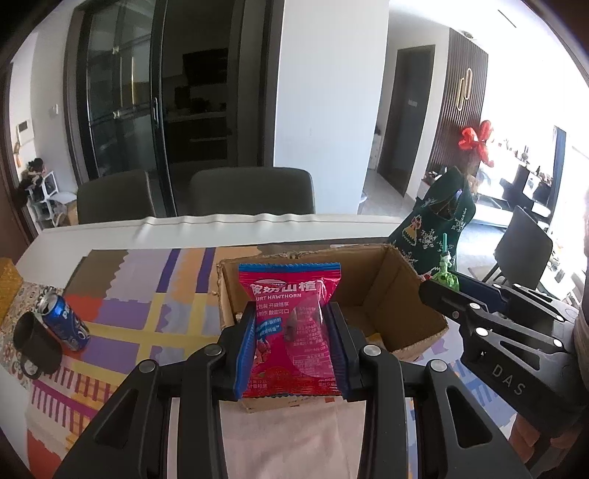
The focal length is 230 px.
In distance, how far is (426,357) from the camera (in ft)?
1.011

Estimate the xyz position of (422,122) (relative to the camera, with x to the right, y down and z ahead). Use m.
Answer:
(1.684, -1.652, 2.222)

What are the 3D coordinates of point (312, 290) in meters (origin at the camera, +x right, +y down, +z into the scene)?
(0.011, 0.021, 0.116)

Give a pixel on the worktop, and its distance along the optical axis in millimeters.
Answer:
(110, 236), 503 millimeters

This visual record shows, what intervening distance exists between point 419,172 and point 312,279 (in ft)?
8.885

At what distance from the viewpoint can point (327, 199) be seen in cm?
145.0

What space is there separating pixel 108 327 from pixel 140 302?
8.6cm

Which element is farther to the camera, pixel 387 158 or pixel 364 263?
pixel 387 158

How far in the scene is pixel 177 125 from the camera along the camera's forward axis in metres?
2.551

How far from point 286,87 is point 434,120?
1833mm

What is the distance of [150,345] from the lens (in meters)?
0.294

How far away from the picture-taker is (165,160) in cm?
123.3

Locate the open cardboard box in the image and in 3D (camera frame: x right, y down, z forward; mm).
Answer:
(398, 295), at (149, 63, 289)

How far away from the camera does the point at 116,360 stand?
0.255 meters

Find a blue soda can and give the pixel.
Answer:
(66, 322)

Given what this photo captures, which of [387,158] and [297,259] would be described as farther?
[387,158]

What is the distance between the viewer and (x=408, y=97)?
8.050 feet

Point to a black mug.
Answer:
(35, 341)

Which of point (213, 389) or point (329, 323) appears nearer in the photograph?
point (213, 389)

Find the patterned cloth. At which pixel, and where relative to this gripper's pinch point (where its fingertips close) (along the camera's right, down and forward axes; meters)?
(147, 295), offset (-0.280, 0.052, 0.240)

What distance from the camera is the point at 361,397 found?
6.5 centimetres

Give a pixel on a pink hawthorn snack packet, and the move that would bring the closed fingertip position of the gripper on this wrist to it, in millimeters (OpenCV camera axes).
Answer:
(291,317), offset (0, -2, -23)

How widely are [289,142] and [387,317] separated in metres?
1.134
